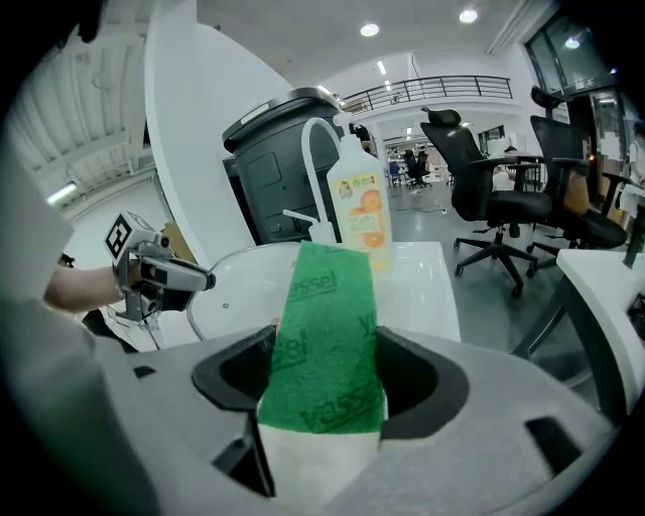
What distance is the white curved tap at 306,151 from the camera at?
263 mm.

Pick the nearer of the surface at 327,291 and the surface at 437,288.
The surface at 327,291.

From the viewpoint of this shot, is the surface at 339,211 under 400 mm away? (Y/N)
Y.

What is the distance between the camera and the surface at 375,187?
226 mm.

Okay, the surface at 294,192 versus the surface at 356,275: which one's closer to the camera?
The surface at 356,275.

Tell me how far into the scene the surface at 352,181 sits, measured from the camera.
232 mm.

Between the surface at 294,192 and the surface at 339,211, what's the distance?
385 mm.

